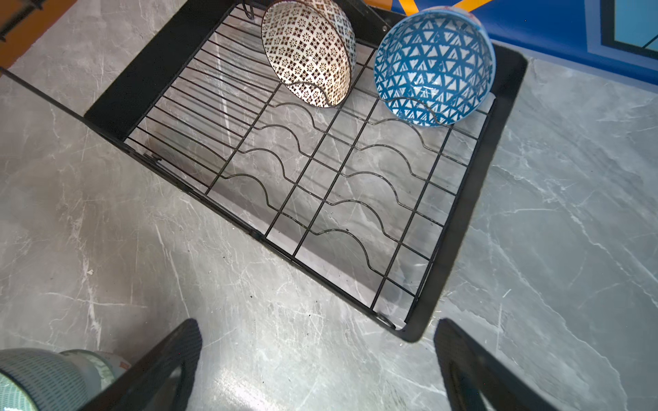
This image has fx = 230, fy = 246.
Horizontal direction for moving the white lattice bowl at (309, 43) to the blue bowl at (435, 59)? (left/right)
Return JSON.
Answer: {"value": "right"}
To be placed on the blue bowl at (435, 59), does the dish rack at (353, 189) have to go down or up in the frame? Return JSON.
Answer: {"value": "up"}
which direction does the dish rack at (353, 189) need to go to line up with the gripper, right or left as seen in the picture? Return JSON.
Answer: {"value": "left"}
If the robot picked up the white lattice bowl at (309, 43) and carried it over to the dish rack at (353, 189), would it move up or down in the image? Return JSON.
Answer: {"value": "down"}
